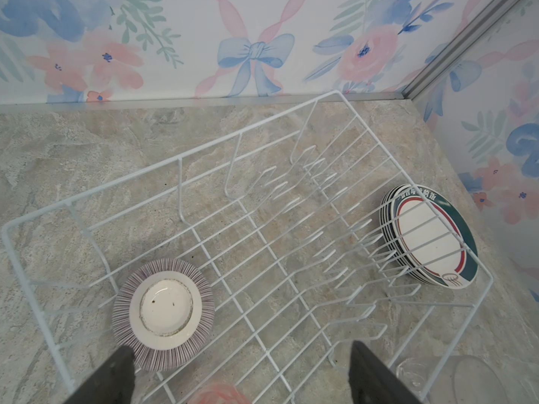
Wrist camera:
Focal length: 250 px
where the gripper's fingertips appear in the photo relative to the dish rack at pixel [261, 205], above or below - below
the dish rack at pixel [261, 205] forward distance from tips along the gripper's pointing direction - 0.31m
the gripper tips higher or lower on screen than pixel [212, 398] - higher
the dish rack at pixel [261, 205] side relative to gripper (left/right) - right
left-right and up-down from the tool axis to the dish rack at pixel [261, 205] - right: 0.04m, then down: 0.09m
